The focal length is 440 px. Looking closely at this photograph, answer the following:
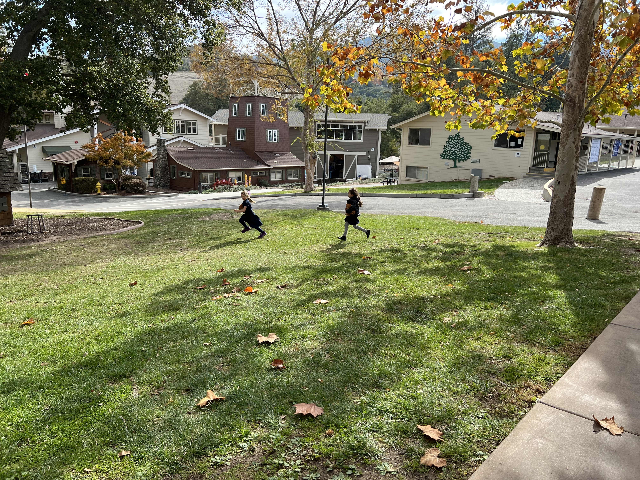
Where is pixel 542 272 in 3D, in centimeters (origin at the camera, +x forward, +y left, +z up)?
(715, -359, -52)

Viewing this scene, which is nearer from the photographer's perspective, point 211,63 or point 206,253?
point 206,253

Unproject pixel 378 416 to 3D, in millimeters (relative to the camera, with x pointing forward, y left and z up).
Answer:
(3373, -448, -1345)

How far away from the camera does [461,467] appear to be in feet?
9.39

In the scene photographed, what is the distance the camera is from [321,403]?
11.7 feet

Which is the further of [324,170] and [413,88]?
[324,170]

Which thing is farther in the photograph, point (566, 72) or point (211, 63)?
point (211, 63)

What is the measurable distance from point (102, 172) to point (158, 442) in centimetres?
4777

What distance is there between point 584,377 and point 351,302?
294cm

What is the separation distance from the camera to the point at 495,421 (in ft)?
10.8

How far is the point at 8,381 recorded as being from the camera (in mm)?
4055

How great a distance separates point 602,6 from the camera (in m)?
9.56

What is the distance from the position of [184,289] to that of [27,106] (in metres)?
12.7

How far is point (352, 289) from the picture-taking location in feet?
22.1

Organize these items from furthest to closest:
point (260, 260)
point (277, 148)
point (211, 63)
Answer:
point (277, 148)
point (211, 63)
point (260, 260)

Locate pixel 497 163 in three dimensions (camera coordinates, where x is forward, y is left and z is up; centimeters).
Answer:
(3584, -1433, 615)

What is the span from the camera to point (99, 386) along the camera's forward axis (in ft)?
13.0

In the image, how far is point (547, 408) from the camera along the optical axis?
134 inches

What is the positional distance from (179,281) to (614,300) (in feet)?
21.8

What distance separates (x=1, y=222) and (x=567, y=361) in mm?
21122

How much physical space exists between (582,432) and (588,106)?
304 inches

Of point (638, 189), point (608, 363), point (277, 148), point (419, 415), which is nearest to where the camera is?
point (419, 415)

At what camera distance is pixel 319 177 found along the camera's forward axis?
5853 centimetres
